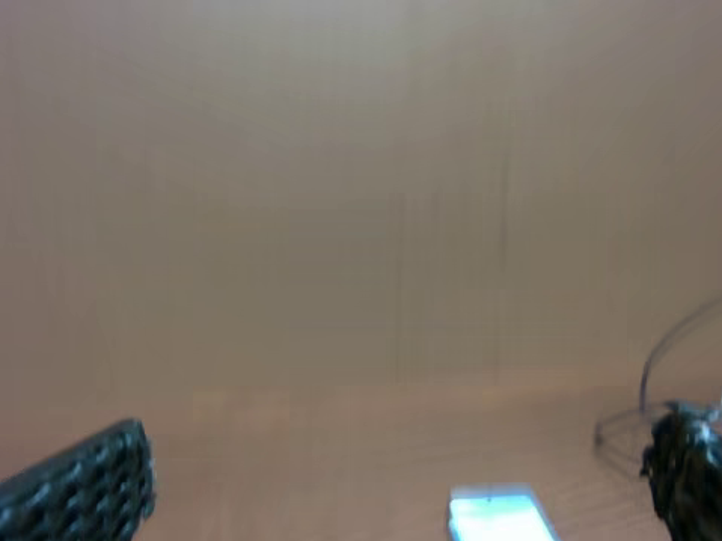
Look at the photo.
Q1. Looking down the gripper's axis, how far ahead of the tips is the phone, in centimeters? No need to be exact.
A1. 20 cm more.

Q2. gripper to the phone: go left or go right?
A2. I'd say right.

Q3. How far above or below the gripper's pointing line does the phone sit in the in-hand camera, in centimeters? No need to be exact.
A3. Move 28 cm down.

